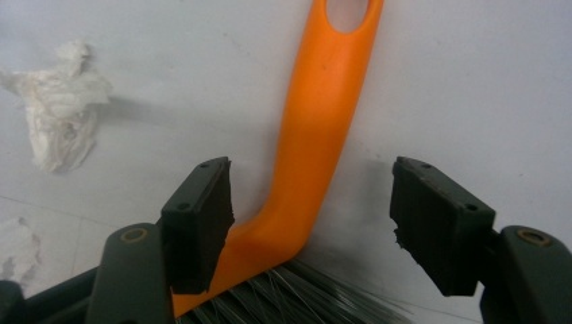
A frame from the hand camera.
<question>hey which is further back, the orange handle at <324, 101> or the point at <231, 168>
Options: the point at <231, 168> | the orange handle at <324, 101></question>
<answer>the point at <231, 168></answer>
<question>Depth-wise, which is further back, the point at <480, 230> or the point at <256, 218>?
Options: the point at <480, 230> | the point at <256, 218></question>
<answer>the point at <256, 218></answer>
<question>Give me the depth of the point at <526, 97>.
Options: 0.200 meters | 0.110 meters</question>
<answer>0.110 meters</answer>
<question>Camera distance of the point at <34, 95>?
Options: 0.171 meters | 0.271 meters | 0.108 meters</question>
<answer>0.108 meters</answer>
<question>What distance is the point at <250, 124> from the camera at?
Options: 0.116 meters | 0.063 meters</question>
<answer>0.116 meters</answer>
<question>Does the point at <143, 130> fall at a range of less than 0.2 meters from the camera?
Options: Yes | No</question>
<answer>Yes</answer>
